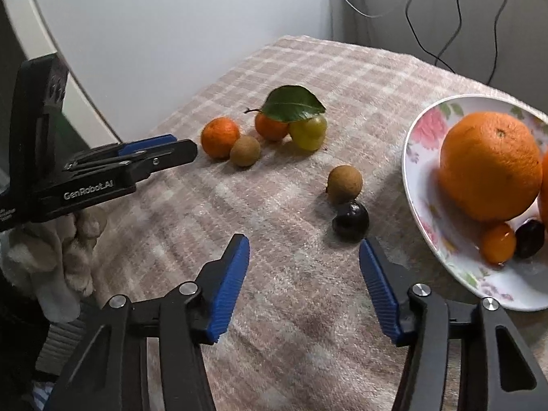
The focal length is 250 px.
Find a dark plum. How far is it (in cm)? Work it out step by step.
Location: (350, 221)
Endpoints: (344, 241), (359, 202)
Apparent span = sqrt((359 - 344)^2 + (241 - 202)^2) = 42 px
Physical span: about 2.7 cm
Depth = focal length * physical span / apparent span = 250 * 2.7 / 42 = 16.1 cm
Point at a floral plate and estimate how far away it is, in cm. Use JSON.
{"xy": [421, 133], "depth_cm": 16.4}
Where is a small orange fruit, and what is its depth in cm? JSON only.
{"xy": [497, 242], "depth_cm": 10.8}
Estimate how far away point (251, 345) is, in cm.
12.4
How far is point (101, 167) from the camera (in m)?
0.113
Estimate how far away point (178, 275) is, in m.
0.162
